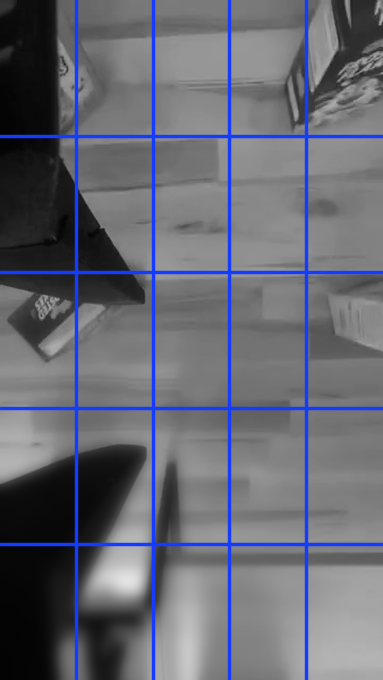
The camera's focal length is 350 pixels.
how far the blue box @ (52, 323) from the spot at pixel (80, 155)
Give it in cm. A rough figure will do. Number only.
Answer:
20
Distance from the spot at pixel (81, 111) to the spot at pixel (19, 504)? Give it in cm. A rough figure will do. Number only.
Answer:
36
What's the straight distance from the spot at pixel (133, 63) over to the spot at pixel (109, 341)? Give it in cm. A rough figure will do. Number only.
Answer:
27
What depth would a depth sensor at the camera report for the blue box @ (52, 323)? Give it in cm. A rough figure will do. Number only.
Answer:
24
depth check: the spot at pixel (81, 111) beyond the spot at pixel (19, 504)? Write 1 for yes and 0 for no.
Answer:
1
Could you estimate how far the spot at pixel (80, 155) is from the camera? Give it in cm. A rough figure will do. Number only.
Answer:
34
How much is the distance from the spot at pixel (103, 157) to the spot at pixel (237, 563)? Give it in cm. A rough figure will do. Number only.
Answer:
37
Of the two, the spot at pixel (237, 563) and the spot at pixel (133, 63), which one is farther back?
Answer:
spot at pixel (133, 63)
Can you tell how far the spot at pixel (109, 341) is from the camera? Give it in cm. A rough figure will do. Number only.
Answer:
37
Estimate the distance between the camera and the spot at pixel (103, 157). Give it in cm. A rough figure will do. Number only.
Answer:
34
